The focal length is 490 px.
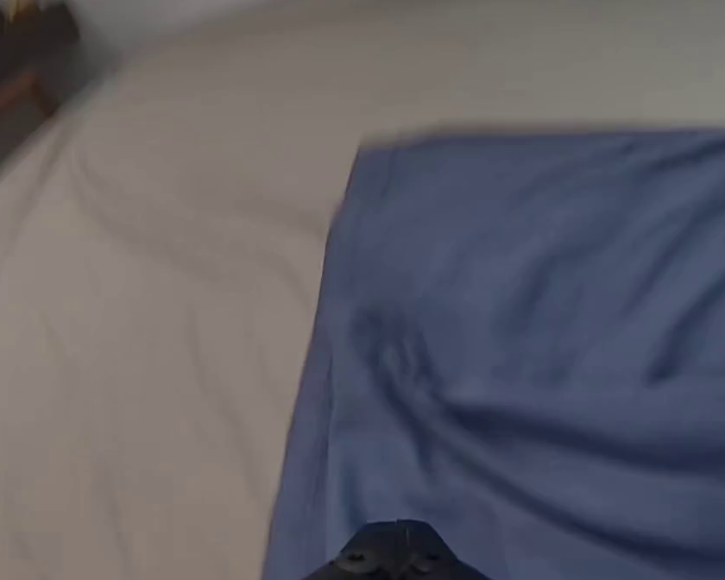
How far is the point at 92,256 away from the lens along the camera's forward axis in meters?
0.393

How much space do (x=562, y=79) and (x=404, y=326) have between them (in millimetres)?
321

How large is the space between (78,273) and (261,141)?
20.9 cm

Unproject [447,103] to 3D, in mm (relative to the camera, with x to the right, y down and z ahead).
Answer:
(76, -172, 424)

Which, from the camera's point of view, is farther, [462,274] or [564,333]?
[462,274]

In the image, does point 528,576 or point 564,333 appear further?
point 564,333

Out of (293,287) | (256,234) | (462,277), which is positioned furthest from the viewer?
(256,234)

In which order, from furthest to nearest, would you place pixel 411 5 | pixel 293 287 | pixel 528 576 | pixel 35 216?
1. pixel 411 5
2. pixel 35 216
3. pixel 293 287
4. pixel 528 576

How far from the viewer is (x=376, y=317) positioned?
0.262 m

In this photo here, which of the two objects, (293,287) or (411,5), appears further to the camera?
(411,5)

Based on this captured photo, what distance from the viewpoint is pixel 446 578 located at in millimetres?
76

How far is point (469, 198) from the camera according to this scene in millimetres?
316

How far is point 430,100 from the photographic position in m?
0.435

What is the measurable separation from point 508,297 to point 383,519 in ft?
0.427

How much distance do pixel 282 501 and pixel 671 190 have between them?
0.296m

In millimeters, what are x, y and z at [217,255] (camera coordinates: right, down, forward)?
(-105, -26, 343)

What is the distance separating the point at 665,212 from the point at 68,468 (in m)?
0.390

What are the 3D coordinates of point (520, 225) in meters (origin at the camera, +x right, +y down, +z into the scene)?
(0.095, -0.040, 0.286)

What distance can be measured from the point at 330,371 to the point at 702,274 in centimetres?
20.9

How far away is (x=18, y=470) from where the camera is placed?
9.72 inches

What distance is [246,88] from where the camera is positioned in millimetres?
592

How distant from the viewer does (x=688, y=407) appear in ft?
0.587

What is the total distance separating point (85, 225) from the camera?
0.441 metres
